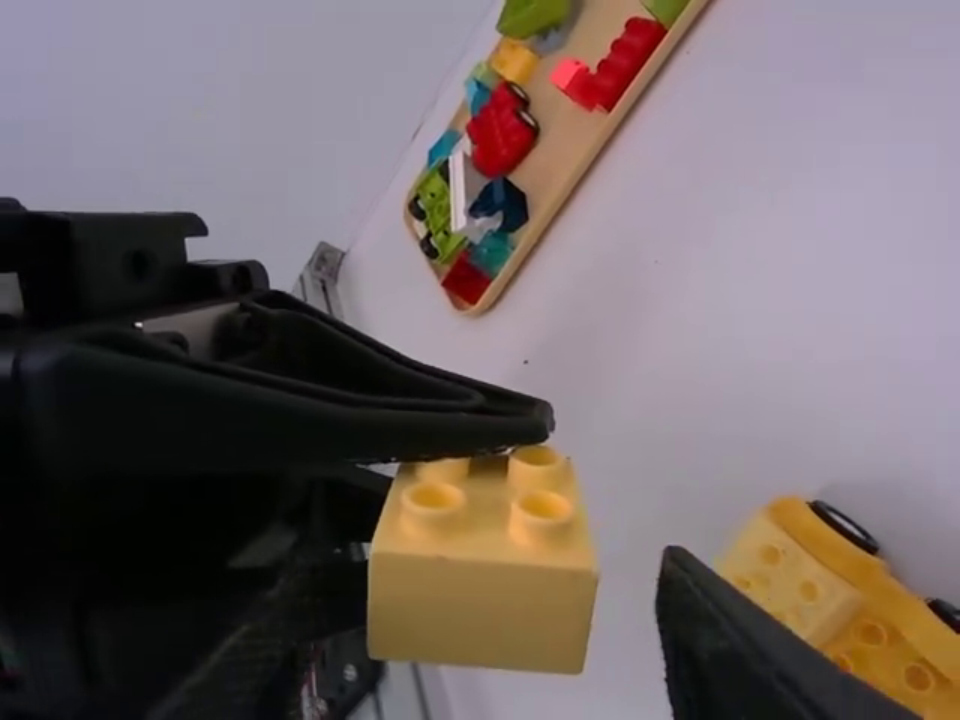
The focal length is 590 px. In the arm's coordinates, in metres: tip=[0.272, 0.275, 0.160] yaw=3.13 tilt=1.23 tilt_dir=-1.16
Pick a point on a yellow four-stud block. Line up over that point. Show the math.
Yellow four-stud block: pixel (480, 612)
Where the gripper would land: (486, 582)
Error right in the image ≈ 0.006 m
Error up in the image ≈ -0.006 m
Image right, in the arm's axes = (cos(yaw), sin(yaw)) = (cos(3.13), sin(3.13)) = (-1.000, 0.012)
Image up, in the arm's axes = (-sin(yaw), cos(yaw)) = (-0.012, -1.000)
Move = error right · image right + error up · image up = 0.006 · (-1.000, 0.012) + (-0.006) · (-0.012, -1.000) = (-0.006, 0.006) m
Goal = tip + move = (0.272, 0.275) + (-0.006, 0.006) = (0.266, 0.281) m
Length of the move = √((-0.006)² + 0.006²) = 0.008 m
Lined up already (within 0.02 m)? 0.008 < 0.02, so yes
